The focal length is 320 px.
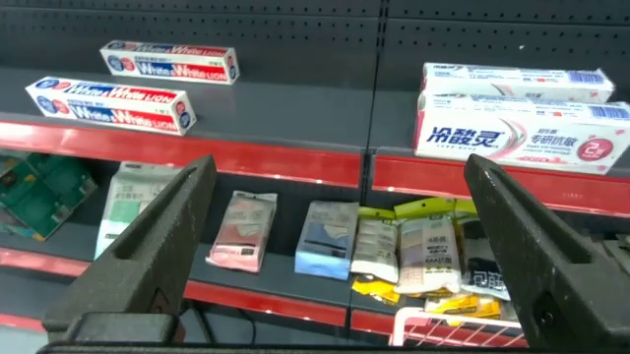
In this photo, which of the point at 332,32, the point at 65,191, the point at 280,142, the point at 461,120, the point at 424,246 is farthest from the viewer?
the point at 65,191

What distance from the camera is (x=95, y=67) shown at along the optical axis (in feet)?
1.866

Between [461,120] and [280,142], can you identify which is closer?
[461,120]

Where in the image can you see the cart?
(400, 329)

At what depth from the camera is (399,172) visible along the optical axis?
0.355 metres

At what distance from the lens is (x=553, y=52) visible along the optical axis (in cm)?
53.2

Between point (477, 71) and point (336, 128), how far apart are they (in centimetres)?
17.3

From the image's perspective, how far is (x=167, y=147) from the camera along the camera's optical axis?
1.315 feet

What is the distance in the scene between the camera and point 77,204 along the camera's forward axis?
34.37 inches

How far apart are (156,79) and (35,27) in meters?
0.424

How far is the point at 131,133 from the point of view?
0.402 metres

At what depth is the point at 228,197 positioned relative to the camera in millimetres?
888

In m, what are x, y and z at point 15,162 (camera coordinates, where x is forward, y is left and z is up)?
(0.731, 0.672, 0.028)

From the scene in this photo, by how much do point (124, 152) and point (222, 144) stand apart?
0.142m

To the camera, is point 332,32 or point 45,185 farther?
point 45,185

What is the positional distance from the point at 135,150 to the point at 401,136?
32.9 cm

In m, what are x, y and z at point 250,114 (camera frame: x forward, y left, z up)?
(0.422, 0.084, 0.079)

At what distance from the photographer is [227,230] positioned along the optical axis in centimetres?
76.5
